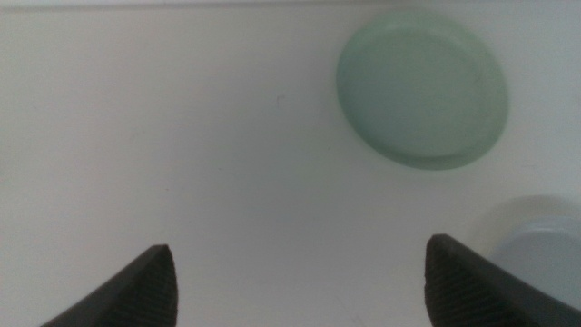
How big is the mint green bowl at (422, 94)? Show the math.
Real size ~ 19.2 cm
Opposite edges: (361, 29), (485, 153)
Size in pixels = sqrt((485 - 361)**2 + (153 - 29)**2) = 175 px
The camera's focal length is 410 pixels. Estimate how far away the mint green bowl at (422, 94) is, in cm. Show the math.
Distance from the camera = focal length * real size / size in pixels = 410 * 19.2 / 175 = 45.0 cm
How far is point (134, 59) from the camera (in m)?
0.43
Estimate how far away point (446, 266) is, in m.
0.10
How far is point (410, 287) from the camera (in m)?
0.38
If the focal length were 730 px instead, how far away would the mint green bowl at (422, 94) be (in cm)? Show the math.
Distance from the camera = focal length * real size / size in pixels = 730 * 19.2 / 175 = 80.1 cm
